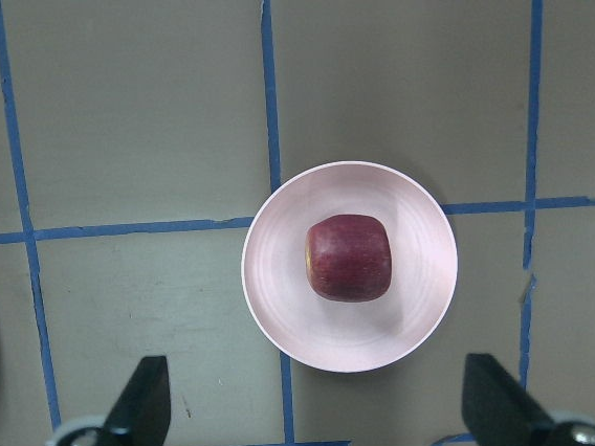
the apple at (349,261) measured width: 69 mm
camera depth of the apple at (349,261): 390 mm
